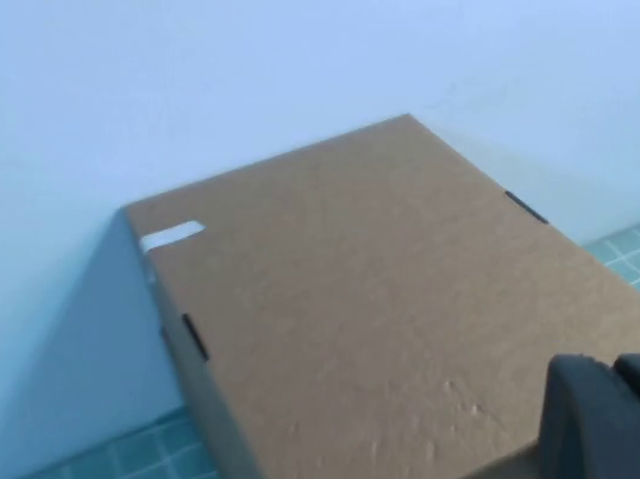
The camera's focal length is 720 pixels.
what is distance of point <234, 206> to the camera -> about 20.3 inches
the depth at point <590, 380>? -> about 4.0 inches
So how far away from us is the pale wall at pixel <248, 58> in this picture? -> about 19.3 inches
